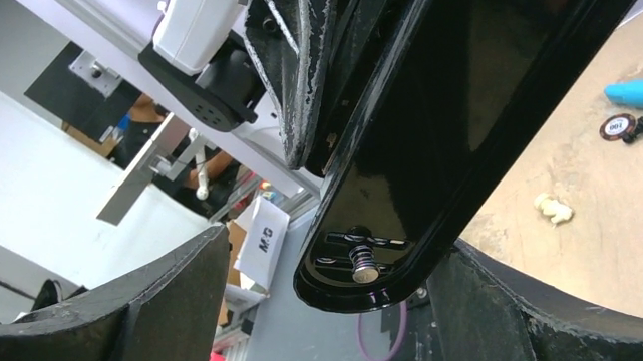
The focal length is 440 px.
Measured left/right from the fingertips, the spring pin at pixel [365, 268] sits 11 mm right.
